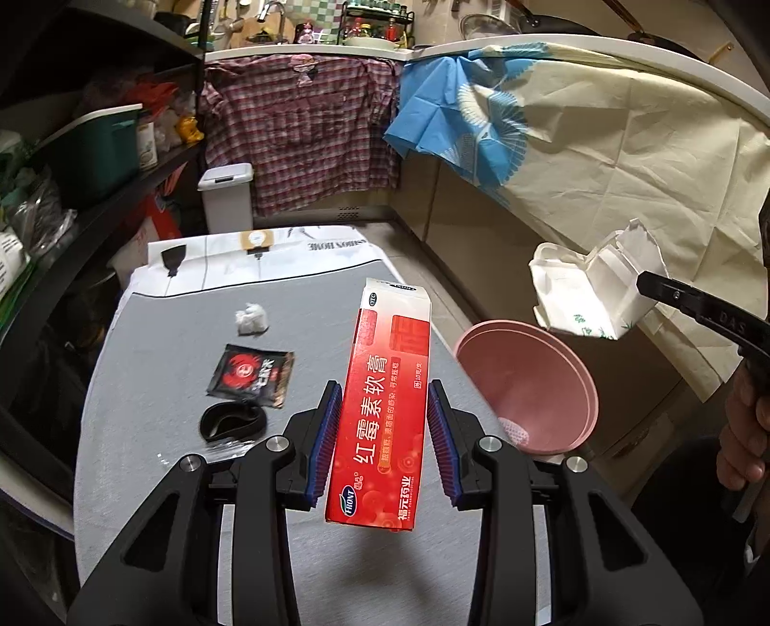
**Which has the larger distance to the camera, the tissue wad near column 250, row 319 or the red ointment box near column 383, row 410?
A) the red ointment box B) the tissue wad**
B) the tissue wad

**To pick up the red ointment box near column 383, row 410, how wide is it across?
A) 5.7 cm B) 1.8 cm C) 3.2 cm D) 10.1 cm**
C) 3.2 cm

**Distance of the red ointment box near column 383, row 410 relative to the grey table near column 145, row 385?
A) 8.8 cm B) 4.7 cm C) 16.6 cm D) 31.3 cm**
D) 31.3 cm

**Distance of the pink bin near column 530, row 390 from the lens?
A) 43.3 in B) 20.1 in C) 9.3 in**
B) 20.1 in

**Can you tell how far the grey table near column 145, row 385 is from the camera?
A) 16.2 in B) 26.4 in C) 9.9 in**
C) 9.9 in

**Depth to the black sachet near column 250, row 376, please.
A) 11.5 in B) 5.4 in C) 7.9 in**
A) 11.5 in

